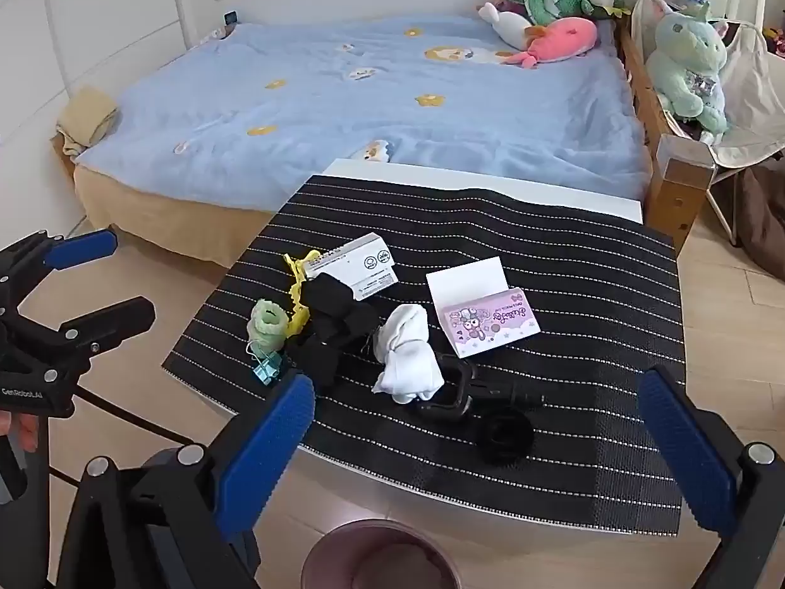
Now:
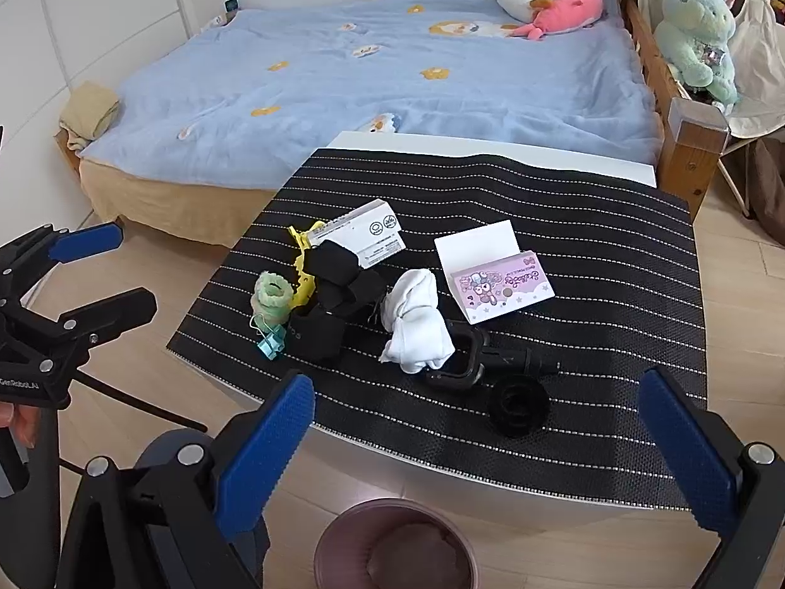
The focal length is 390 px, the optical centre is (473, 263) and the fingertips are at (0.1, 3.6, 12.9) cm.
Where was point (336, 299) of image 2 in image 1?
[331, 330]
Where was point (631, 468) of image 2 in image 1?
[610, 496]
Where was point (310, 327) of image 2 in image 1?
[306, 356]
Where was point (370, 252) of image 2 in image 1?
[364, 285]
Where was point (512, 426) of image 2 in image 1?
[498, 455]
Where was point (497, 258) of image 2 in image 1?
[485, 294]
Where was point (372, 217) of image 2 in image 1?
[367, 252]
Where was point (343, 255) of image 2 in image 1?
[339, 289]
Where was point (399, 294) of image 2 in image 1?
[392, 328]
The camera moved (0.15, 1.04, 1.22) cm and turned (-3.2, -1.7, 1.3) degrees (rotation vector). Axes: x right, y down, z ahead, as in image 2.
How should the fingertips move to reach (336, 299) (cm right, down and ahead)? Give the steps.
In image 1: (331, 330)
Lens distortion: too large to triangulate
Estimated depth ≈ 24.4 cm
Right of the camera ≈ -9.0 cm
Down from the camera ≈ 2.3 cm
From the fingertips = (right, down, depth) - fingertips = (-9.0, 2.3, 24.4) - (0.1, 3.6, 12.9) = (-9.1, -1.3, 11.5) cm
If I closed now, would that point be between the fingertips? no
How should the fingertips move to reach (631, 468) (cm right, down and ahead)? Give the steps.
In image 1: (610, 496)
Lens distortion: too large to triangulate
Estimated depth ≈ 19.5 cm
Right of the camera ≈ 9.4 cm
Down from the camera ≈ 12.2 cm
From the fingertips = (right, down, depth) - fingertips = (9.4, 12.2, 19.5) - (0.1, 3.6, 12.9) = (9.3, 8.6, 6.6) cm
If I closed now, would that point be between the fingertips? no
